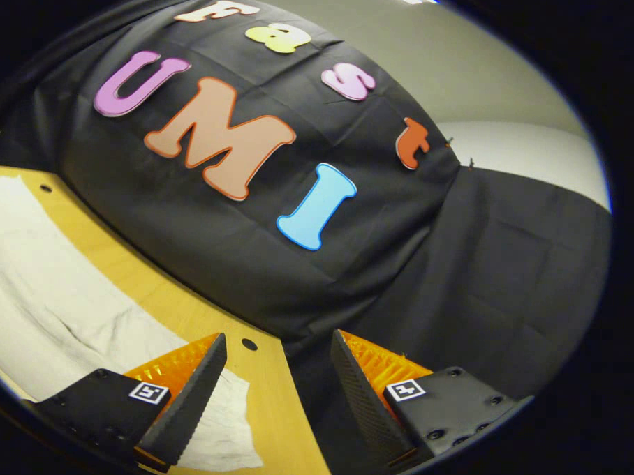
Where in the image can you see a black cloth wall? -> (264, 261)
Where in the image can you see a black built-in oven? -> Not in frame.
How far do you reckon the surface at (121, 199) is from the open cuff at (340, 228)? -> No open cuff in this image.
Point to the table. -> (180, 304)
